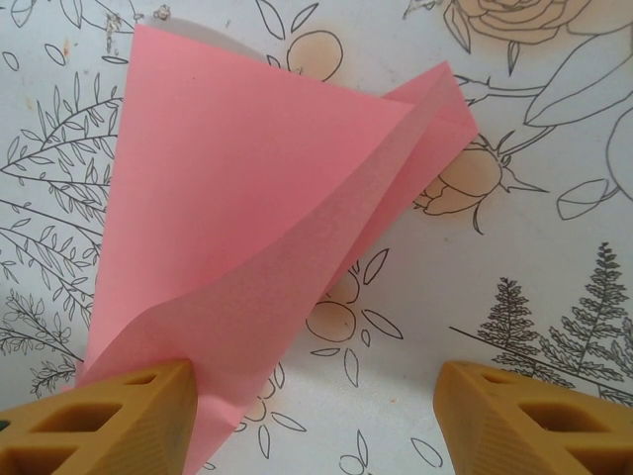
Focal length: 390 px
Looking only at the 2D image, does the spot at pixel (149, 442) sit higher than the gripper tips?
No.

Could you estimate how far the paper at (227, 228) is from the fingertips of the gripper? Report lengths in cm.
The fingertips are 4.2 centimeters from the paper at (227, 228).

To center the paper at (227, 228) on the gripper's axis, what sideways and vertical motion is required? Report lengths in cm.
The sideways and vertical offset from the gripper's axis to the paper at (227, 228) is 2.2 centimeters to the left and 3.2 centimeters up.

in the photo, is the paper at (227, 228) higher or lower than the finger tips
The paper at (227, 228) is higher in the photo.

